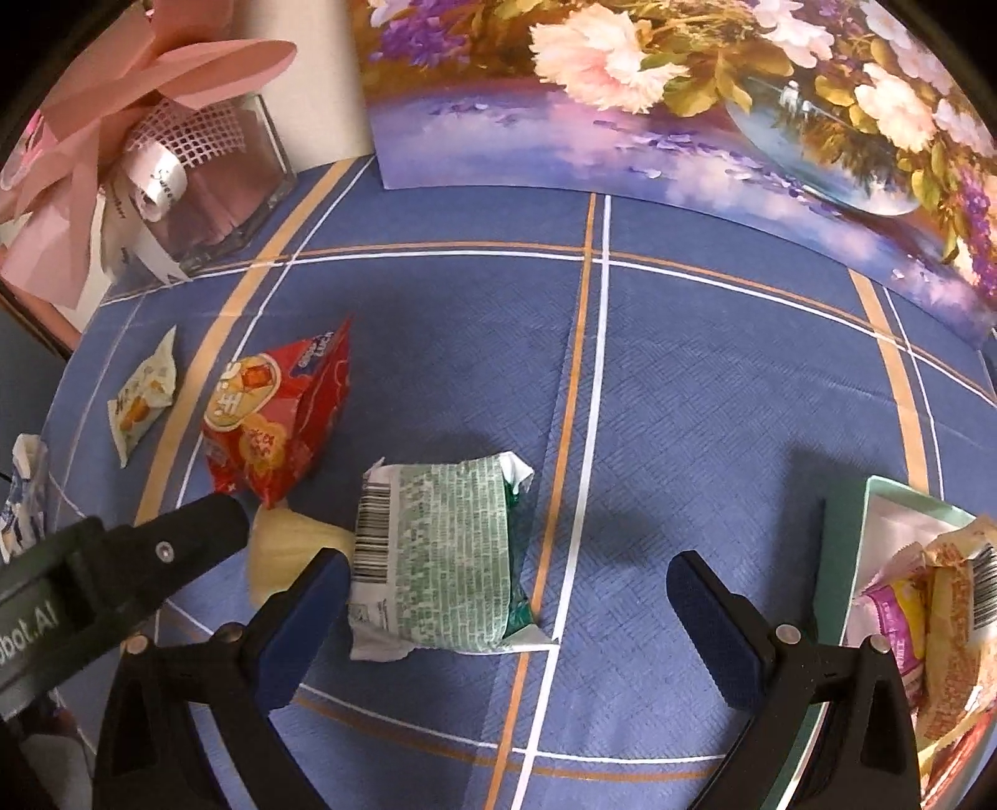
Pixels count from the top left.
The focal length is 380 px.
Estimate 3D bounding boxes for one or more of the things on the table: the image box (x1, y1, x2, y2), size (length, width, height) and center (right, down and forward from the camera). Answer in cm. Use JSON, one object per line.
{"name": "green snack packet", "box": [349, 452, 552, 661], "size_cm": [6.4, 6.2, 2.7], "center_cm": [-1.9, 5.2, 11.5]}

